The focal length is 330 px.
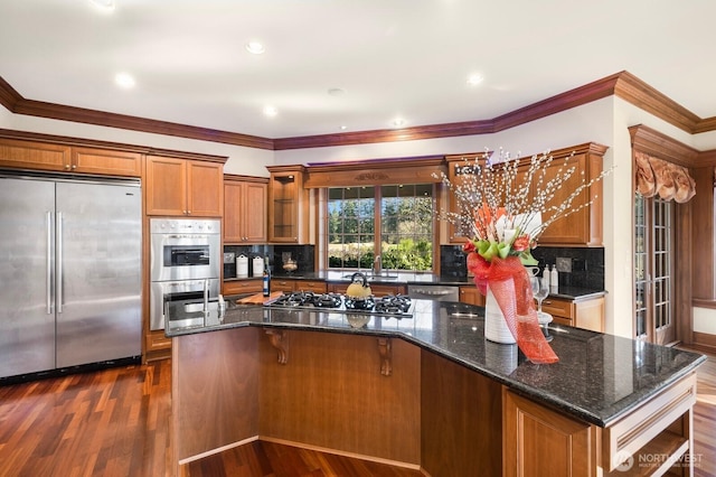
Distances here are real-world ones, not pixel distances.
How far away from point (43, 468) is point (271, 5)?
3.19 m

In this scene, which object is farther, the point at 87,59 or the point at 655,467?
the point at 87,59

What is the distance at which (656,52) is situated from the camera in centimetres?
267

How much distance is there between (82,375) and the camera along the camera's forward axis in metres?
3.44

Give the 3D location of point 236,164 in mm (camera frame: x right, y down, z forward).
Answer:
(-1749, -1072, 4816)

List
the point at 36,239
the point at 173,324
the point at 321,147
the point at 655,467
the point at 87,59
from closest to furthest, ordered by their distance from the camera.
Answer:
the point at 655,467
the point at 173,324
the point at 87,59
the point at 36,239
the point at 321,147

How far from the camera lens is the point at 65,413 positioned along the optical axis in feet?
8.79

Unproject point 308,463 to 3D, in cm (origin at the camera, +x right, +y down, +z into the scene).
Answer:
(-31, 142, 211)

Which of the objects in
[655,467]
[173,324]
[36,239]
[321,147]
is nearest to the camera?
[655,467]

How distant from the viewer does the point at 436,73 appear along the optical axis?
2.99 meters

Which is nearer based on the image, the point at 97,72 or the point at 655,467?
the point at 655,467

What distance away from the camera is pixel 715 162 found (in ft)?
13.4

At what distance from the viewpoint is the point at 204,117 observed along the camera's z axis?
161 inches

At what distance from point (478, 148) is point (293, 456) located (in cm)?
386

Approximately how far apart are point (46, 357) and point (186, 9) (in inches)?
138

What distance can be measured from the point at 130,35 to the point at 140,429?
2.89m

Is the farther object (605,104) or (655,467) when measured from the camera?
(605,104)

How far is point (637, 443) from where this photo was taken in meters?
1.13

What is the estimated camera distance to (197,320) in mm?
2082

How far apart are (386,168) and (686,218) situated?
3.91 m

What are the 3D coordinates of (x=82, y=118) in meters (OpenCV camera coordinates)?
(-3.16, -1.38, 3.83)

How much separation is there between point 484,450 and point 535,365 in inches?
21.9

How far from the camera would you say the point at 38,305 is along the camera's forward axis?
10.8 feet
